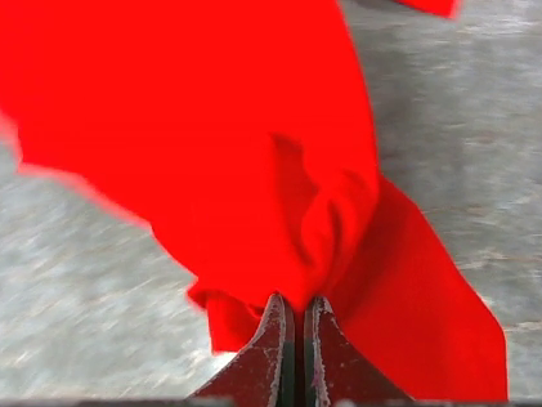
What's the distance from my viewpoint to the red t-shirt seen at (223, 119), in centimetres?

Roughly 24.6 cm.

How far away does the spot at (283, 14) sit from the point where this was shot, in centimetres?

It's 24.9 cm away.

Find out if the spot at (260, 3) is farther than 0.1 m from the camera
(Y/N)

Y

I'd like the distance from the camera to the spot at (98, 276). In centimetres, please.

Somewhere near 33.8 cm.

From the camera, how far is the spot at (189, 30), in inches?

That's 10.0 in.

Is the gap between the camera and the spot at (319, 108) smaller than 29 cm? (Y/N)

Y

